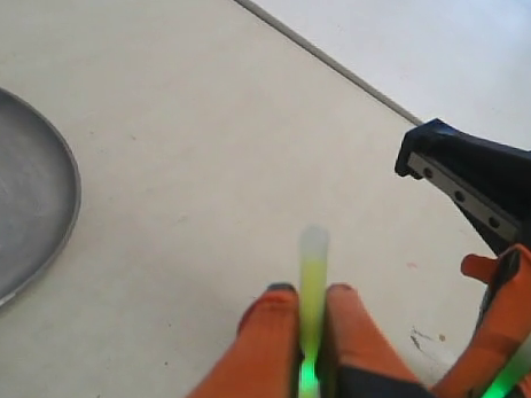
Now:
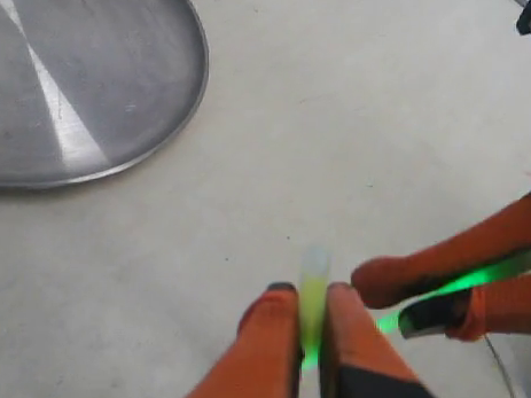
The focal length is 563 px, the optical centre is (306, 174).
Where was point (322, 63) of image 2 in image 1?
[200, 178]
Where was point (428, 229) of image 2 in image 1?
hidden
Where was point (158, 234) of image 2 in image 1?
[26, 375]
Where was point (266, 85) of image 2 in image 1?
[143, 206]
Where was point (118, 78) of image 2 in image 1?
out of view
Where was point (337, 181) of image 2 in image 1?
[218, 292]
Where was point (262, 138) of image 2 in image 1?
[139, 259]
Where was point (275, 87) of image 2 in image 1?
[152, 207]
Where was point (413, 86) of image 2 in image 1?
[290, 189]
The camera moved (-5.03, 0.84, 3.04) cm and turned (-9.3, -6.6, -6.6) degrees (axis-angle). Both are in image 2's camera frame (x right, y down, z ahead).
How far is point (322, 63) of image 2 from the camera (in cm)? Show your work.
Match in image 1: (200, 178)
Lens distortion: small
Without the rotation = (200, 178) rotated by (9.3, 6.6, 6.6) degrees = (271, 78)
Parallax in x = 271 - 322 = -51 px
Pixels from centre = 271 - 306 = -35 px
Depth = (focal length * move right - pixels from centre * move ahead) / parallax = (563 * (-5.03) - (-35) * 3.04) / (-51) = (-2831.89 - (-106.4)) / (-51) = -2725.49 / (-51) = 53.4 cm
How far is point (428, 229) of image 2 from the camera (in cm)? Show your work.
Match in image 1: hidden, so can't triangulate
Depth by eye ≈ 46.9 cm
